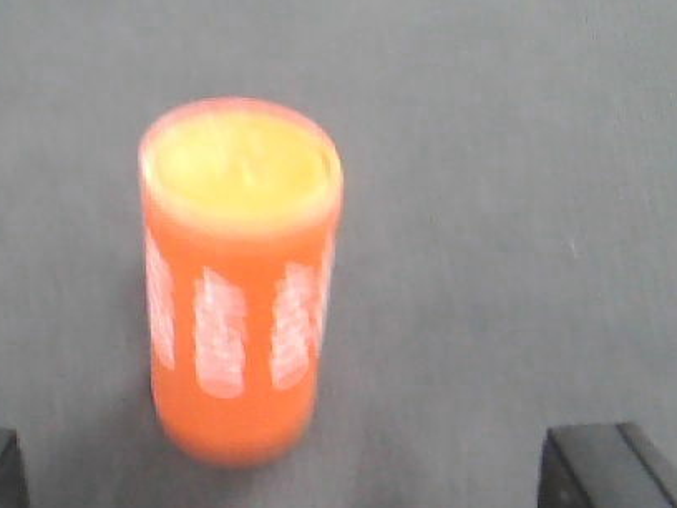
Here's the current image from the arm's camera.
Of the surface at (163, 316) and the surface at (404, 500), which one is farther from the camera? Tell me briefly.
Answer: the surface at (404, 500)
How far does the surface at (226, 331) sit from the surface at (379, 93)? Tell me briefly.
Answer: Roughly 0.199m.
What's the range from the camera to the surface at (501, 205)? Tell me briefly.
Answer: 0.298m or so.
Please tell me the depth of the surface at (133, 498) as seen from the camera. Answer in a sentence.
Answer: The camera is 0.189m from the surface at (133, 498).
